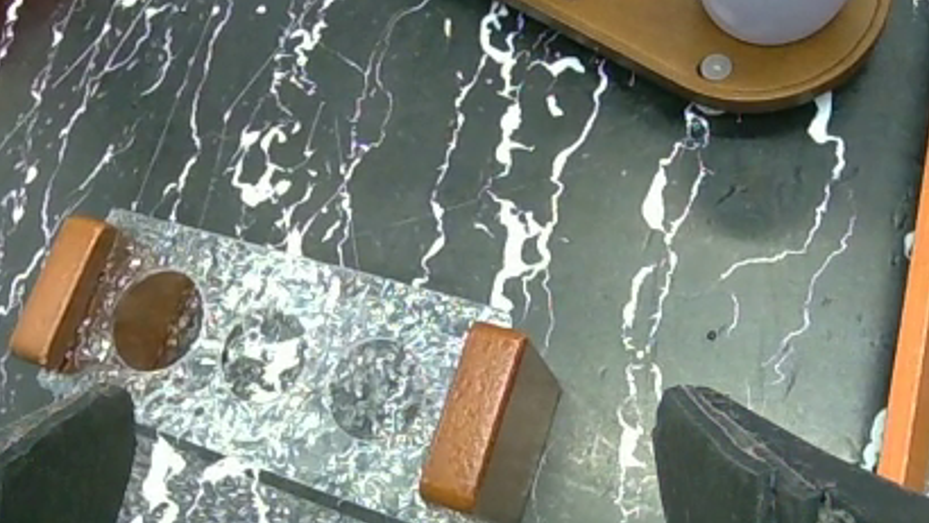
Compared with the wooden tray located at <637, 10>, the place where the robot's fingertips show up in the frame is lower.
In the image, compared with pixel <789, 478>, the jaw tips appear higher.
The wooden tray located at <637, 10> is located 27 centimetres from the end effector's fingertips.
